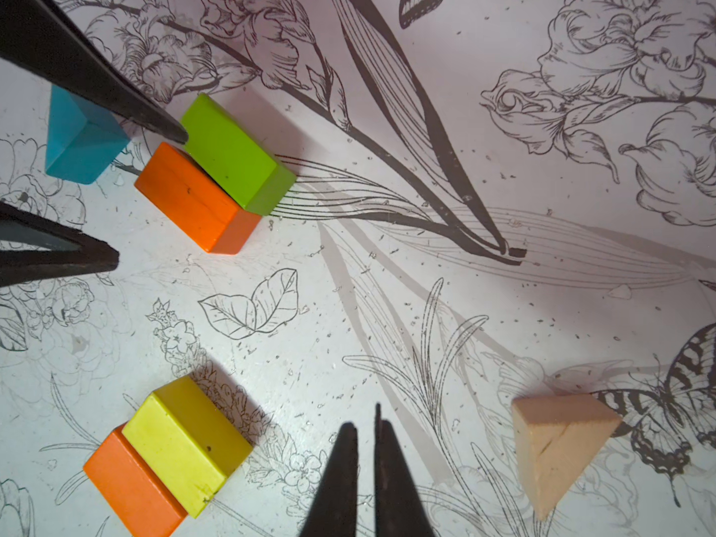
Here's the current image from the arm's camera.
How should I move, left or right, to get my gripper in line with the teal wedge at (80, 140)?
Left

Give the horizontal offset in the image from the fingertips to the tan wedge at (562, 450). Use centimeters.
9.0 centimeters right

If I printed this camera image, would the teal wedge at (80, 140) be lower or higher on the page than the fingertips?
Higher

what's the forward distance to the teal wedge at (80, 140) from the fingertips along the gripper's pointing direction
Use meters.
0.143 meters

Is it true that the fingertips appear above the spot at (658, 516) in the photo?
Yes

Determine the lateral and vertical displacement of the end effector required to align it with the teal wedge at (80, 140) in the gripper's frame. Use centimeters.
17.1 centimeters left, 5.3 centimeters up

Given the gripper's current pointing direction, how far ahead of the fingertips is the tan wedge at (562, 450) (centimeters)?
3.7 centimeters

